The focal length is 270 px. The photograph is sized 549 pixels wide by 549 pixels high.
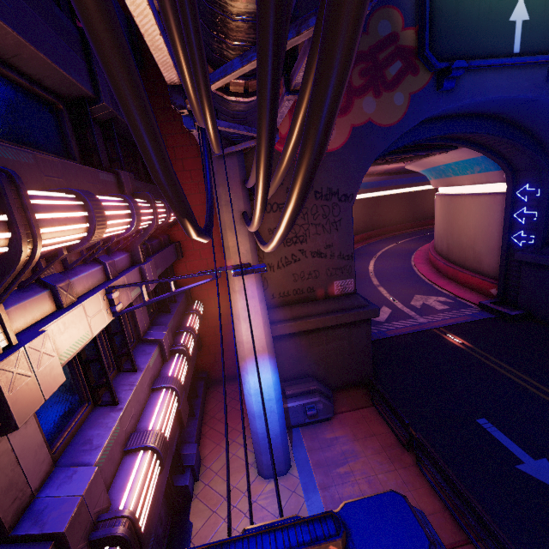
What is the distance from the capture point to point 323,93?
1.43 meters

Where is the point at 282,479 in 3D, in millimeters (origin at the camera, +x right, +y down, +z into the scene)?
(272, 6847, 9148)

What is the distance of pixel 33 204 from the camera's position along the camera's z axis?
3053mm

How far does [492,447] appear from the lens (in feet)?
31.4

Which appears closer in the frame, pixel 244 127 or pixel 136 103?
pixel 136 103

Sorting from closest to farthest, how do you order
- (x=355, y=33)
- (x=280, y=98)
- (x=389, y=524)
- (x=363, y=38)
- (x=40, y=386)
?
(x=389, y=524)
(x=355, y=33)
(x=40, y=386)
(x=280, y=98)
(x=363, y=38)

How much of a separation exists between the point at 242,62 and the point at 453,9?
11.5 metres

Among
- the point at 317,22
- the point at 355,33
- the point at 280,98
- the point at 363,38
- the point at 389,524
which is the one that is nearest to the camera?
the point at 389,524

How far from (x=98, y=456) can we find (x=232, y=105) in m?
6.72

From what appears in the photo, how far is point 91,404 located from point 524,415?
14.6 meters

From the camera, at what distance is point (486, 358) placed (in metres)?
14.3

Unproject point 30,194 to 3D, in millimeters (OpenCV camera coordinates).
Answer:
(-2787, -916, 3135)

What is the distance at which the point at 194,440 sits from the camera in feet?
33.9

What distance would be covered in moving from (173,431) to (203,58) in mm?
9087

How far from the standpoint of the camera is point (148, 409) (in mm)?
6305

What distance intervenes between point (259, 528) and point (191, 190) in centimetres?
1270

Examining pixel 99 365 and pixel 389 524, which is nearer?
pixel 389 524

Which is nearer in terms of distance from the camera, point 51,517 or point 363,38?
point 51,517

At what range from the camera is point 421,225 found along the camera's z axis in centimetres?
5803

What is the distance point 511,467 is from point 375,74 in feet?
47.3

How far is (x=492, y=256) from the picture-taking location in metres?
20.8

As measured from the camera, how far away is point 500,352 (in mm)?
14531

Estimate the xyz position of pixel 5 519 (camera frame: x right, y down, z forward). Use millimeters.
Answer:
(-3102, 2825, 3166)
